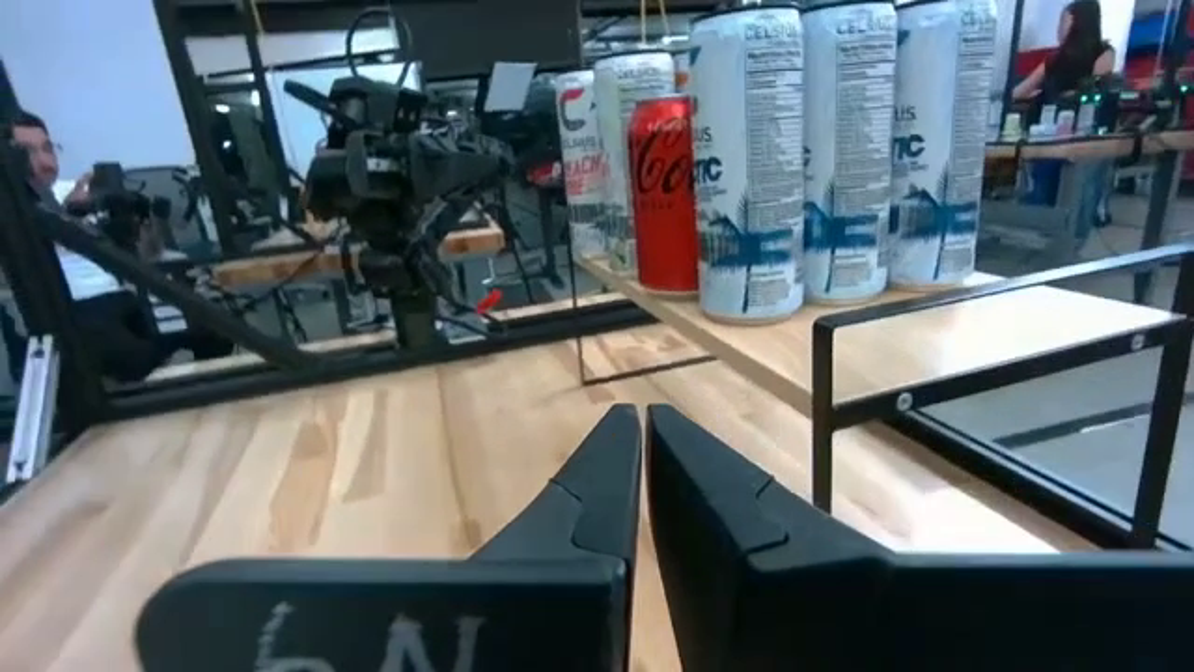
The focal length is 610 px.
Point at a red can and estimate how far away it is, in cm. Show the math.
Location: (661, 120)
Edge pixels: (658, 98), (666, 292)
Size in pixels = √((666 − 658)² + (292 − 98)²) = 194 px
Physical size ≈ 11.5 cm
Depth = focal length × physical size ÷ size in pixels = 610 × 11.5 ÷ 194 = 36.2 cm
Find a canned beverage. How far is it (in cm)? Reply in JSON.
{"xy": [637, 73], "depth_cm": 40.9}
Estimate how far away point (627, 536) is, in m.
0.062
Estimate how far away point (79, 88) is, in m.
2.815
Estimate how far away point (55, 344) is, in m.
0.622
